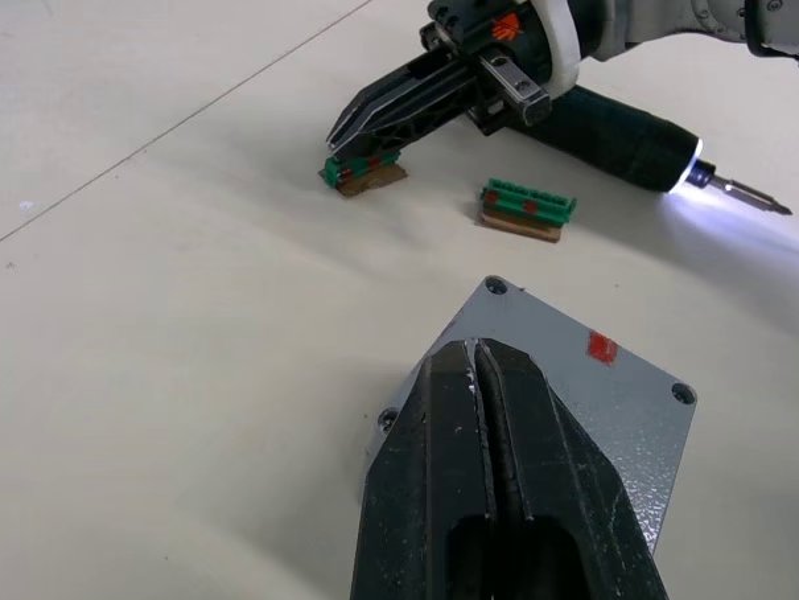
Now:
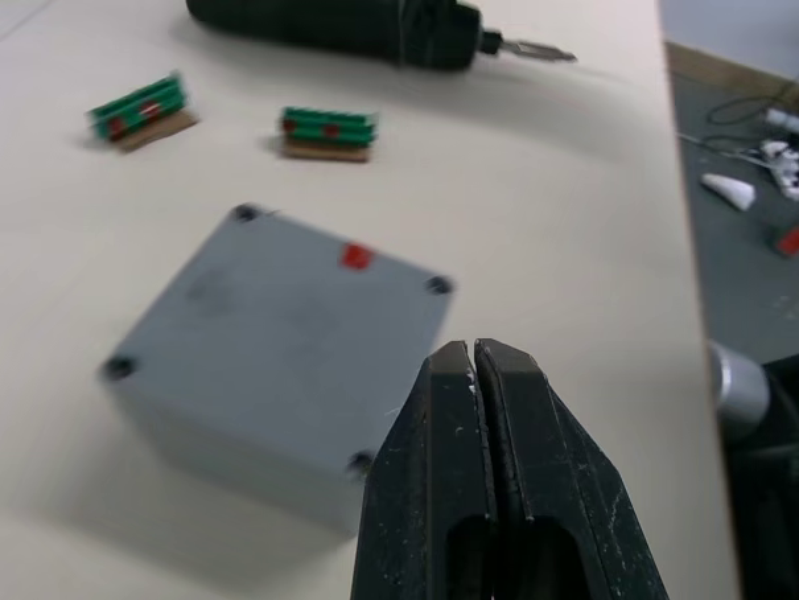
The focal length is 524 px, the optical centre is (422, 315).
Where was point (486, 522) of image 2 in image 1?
on the gripper
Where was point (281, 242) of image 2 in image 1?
[529, 319]
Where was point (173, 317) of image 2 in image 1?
hidden
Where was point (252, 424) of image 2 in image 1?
hidden
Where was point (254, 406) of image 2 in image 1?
hidden
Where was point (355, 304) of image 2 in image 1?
[598, 394]
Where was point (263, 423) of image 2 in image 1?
hidden
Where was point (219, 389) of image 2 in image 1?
hidden
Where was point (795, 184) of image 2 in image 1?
out of view
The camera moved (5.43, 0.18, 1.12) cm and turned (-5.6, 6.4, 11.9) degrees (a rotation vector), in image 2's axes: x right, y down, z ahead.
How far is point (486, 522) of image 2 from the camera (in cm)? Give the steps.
Same point in image 1: it moves with the camera, so can't triangulate
Depth by eye ≈ 5.8 cm
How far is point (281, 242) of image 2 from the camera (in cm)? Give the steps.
Same point in image 1: (529, 319)
Lens distortion: small
Without the rotation = (529, 319) rotated by (5.6, -6.4, -11.9) degrees = (463, 252)
Disparity in x = 463 - 281 = 182 px
Pixels from centre = 463 - 422 = 41 px
Depth = (focal length × move right - pixels from centre × move ahead) / disparity = (524 × 5.43 - 41 × 1.12) / 182 = (2845.32 - 45.92) / 182 = 2799.4 / 182 = 15.4 cm
